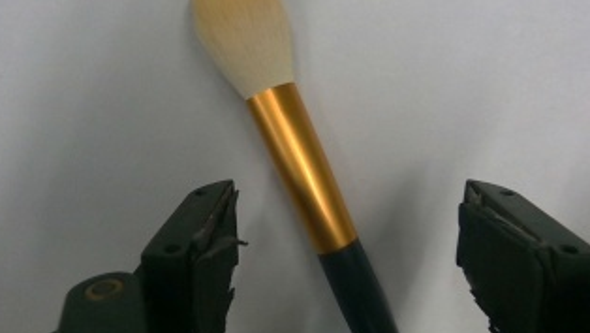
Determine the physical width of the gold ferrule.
The span of the gold ferrule from edge to edge is 1.3 cm.
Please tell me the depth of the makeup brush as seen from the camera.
The camera's distance to the makeup brush comes out to 10.1 cm.
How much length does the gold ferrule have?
The length of the gold ferrule is about 4.6 cm.
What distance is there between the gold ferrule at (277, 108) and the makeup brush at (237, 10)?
The straight-line distance between the gold ferrule at (277, 108) and the makeup brush at (237, 10) is 2.6 cm.
